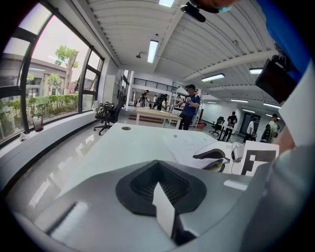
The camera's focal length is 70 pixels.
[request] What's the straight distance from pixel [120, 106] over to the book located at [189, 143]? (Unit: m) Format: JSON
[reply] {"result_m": 1.91}
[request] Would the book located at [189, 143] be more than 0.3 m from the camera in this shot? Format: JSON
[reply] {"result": true}
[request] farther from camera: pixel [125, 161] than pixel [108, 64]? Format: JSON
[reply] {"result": false}
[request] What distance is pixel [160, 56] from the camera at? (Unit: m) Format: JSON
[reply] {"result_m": 2.17}
